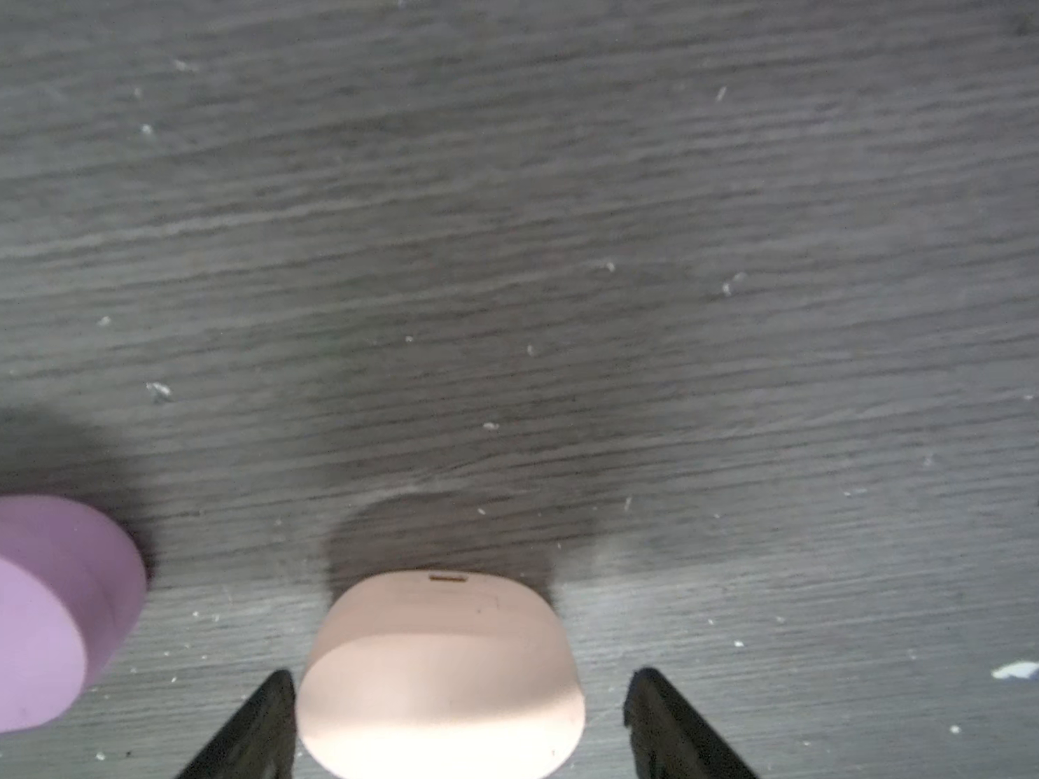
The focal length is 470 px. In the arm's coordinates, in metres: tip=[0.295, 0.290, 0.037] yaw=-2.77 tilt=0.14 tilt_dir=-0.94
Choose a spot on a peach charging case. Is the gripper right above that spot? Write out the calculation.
Peach charging case: at (438, 698)
Spot straight below the gripper: (462, 692)
Error right in the picture ~ -0.005 m
Error up in the picture ~ 0.001 m
Picture right, in the arm's axes = (cos(yaw), sin(yaw)) = (cos(-2.77), sin(-2.77)) = (-0.932, -0.363)
Picture up, in the arm's axes = (-sin(yaw), cos(yaw)) = (0.363, -0.932)
Move = error right * picture right + error up * picture up = -0.005 * (-0.932, -0.363) + 0.001 * (0.363, -0.932) = (0.005, 0.001) m
Goal = tip + move = (0.295, 0.290) + (0.005, 0.001) = (0.300, 0.291) m
Length of the move = sqrt(0.005**2 + 0.001**2) = 0.005 m
Lined up (within 0.02 m)? 0.005 < 0.02, so yes
